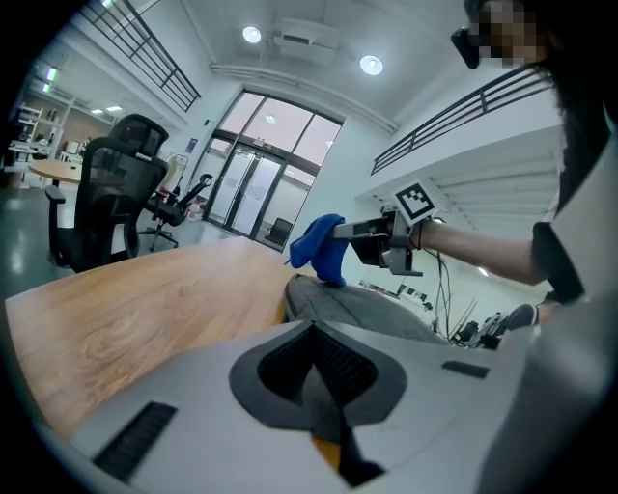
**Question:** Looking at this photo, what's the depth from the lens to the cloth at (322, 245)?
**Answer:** 0.29 meters

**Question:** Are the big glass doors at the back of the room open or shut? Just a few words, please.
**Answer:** They look shut.

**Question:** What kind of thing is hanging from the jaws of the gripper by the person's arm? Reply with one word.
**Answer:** Cloth

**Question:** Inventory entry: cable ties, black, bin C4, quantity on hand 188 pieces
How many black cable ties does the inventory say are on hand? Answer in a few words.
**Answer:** 188 pieces

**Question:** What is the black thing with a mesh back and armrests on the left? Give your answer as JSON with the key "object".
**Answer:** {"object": "office chair"}

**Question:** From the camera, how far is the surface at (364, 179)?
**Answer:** 3.67 meters

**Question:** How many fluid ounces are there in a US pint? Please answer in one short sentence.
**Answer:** A US pint holds 16 US fluid ounces.

